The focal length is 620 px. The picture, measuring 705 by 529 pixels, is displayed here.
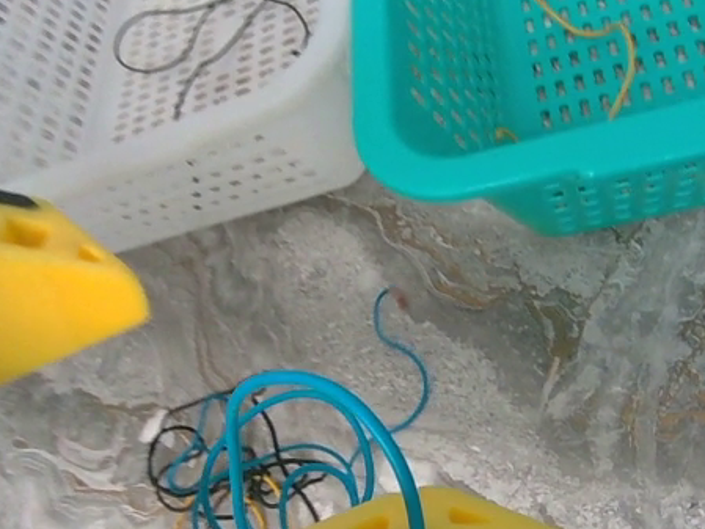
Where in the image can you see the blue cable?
[300, 379]

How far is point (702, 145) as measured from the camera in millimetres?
137

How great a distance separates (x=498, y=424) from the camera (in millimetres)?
234

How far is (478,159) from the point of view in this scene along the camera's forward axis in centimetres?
16.2

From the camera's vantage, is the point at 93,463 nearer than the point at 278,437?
No

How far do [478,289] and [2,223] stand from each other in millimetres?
177

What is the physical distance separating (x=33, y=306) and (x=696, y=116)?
0.166m

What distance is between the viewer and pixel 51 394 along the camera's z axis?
13.82 inches

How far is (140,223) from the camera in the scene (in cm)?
32.1

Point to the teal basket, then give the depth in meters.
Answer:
(613, 164), 0.145 meters

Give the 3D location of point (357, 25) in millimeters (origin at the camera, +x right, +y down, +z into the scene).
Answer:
(2, -79, 206)

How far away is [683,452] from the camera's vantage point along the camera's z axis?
0.659 ft

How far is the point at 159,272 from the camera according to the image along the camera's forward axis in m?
0.354

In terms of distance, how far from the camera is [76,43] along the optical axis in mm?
433

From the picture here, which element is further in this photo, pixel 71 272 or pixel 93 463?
pixel 93 463

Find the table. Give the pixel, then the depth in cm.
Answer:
(691, 430), 20.3 cm

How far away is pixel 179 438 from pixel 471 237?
0.169 m

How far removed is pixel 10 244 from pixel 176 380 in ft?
0.561

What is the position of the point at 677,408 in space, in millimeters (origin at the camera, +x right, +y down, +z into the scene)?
(117, 52, 208)
